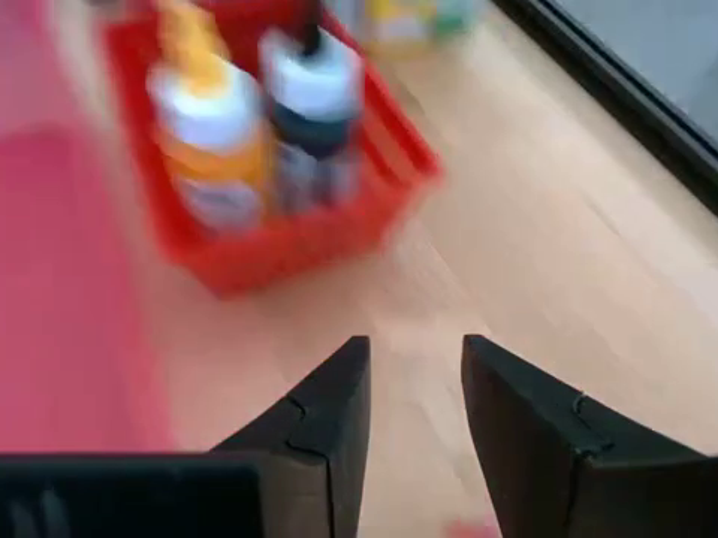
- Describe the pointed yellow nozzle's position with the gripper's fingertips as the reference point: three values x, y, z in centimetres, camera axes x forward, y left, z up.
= (3.0, 6.1, 8.4)
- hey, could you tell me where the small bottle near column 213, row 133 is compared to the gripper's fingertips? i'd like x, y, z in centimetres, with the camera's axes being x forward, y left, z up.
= (4.1, 5.9, 6.2)
